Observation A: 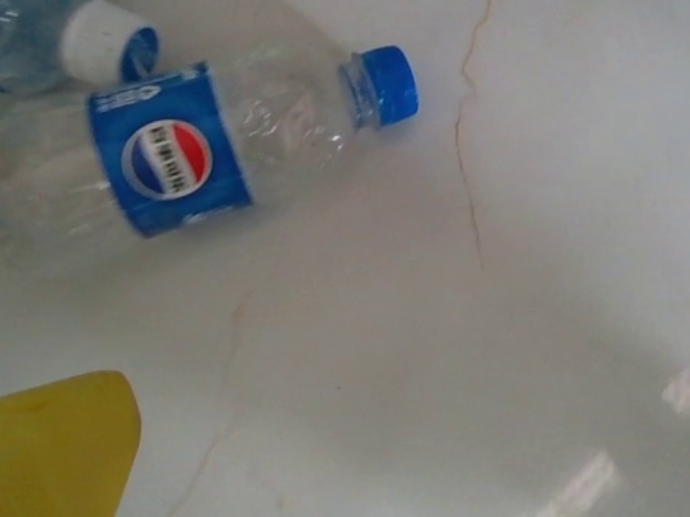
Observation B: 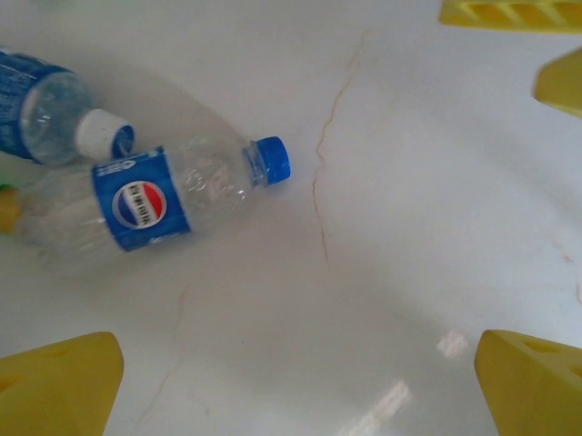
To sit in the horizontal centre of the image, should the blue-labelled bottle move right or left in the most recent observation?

right

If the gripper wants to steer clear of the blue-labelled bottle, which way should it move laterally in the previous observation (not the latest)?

right

